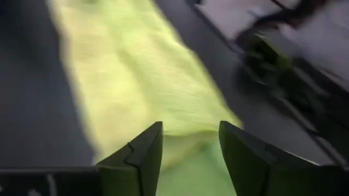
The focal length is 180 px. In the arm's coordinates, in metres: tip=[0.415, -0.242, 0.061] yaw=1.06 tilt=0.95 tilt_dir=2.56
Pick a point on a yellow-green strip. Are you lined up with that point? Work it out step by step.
Yellow-green strip: at (142, 81)
Where the gripper would land if lowered vertically: (186, 145)
Error right in the image ≈ -0.039 m
Error up in the image ≈ 0.062 m
Image right, in the arm's axes = (cos(yaw), sin(yaw)) = (cos(1.06), sin(1.06)) = (0.489, 0.872)
Image up, in the arm's axes = (-sin(yaw), cos(yaw)) = (-0.872, 0.489)
Move = error right * image right + error up * image up = -0.039 * (0.489, 0.872) + 0.062 * (-0.872, 0.489) = (-0.073, -0.004) m
New position = tip + move = (0.415, -0.242) + (-0.073, -0.004) = (0.342, -0.246) m
Length of the move = sqrt((-0.073)^2 + (-0.004)^2) = 0.073 m
Lined up (within 0.02 m)? 0.073 >= 0.02, so no
